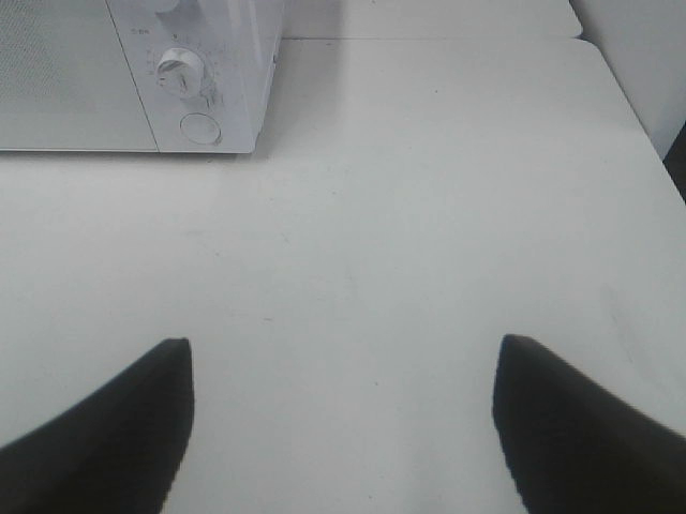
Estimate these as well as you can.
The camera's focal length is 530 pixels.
point [505, 369] range from camera = 11.5 centimetres.
camera distance difference point [655, 157] vs point [298, 349] = 13.7 centimetres.
camera range to point [288, 330] = 40.7 centimetres.
camera range to point [588, 327] = 40.6 centimetres.
point [233, 278] range from camera = 43.9 centimetres.
3D dist point [505, 369] to point [105, 358] = 35.4 centimetres.
viewer distance to point [105, 358] = 39.5 centimetres.
